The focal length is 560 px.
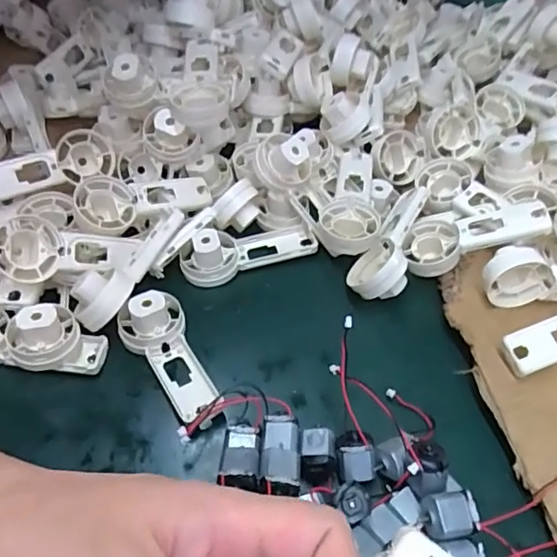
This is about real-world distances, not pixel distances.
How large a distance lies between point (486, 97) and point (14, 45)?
434 mm

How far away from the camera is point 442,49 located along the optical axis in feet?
1.724

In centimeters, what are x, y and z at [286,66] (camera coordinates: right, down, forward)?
(0.6, -16.2, 43.2)

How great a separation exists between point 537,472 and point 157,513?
0.202 meters

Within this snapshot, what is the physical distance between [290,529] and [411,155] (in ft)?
1.076

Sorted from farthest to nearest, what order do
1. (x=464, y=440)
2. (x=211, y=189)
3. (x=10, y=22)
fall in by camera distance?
1. (x=10, y=22)
2. (x=211, y=189)
3. (x=464, y=440)

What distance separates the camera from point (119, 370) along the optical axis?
33.3 cm

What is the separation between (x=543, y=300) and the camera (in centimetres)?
35.4

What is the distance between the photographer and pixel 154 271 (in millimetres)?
364

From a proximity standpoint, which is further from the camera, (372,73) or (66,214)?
(372,73)

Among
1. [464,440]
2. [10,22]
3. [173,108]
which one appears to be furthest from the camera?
[10,22]

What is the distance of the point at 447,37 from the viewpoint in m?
0.540

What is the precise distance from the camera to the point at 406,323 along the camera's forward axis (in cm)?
35.3

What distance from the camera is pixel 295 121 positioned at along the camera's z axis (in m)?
0.476

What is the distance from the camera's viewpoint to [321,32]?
472 mm

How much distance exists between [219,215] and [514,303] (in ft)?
0.650

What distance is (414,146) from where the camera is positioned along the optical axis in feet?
1.439

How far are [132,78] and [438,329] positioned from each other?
0.268 metres

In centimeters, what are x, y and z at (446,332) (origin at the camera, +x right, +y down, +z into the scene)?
(10.4, 3.4, 35.0)

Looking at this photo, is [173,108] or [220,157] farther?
[220,157]

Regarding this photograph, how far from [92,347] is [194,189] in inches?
5.13

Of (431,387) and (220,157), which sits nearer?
(431,387)

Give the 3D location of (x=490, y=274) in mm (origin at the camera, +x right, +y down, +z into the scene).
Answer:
(129, -2, 344)
